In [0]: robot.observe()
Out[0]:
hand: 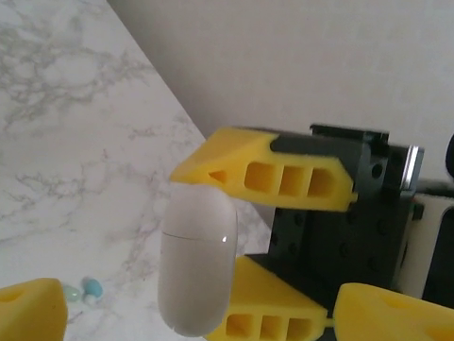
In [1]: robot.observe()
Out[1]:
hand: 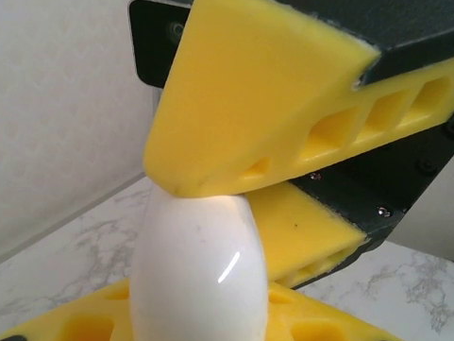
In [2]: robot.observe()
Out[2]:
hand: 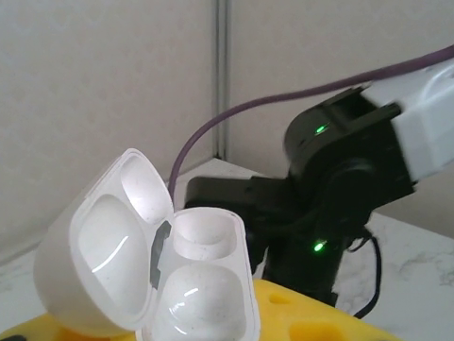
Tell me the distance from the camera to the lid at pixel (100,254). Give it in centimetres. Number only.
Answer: 6.2
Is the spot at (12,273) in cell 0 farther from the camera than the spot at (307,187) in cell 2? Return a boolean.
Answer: true
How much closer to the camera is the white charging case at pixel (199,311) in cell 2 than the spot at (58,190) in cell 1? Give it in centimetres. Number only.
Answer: 60.2
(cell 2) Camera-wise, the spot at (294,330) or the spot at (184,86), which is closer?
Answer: spot at (294,330)
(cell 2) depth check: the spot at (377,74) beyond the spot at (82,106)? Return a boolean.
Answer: false
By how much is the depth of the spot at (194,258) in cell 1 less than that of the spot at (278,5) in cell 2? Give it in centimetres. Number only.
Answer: 75.3
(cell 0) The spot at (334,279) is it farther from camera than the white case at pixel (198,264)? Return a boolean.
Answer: true
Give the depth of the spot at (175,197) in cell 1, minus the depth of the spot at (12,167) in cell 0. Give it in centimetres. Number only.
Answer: -33.3
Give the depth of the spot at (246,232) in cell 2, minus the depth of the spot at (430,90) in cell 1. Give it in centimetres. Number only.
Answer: 18.9
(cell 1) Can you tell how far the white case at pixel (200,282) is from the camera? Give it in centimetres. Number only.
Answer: 5.3
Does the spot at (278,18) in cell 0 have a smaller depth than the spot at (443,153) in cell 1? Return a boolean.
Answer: false
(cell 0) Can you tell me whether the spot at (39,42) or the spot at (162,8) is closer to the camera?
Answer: spot at (39,42)
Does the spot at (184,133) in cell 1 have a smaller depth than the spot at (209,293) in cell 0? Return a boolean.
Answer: true
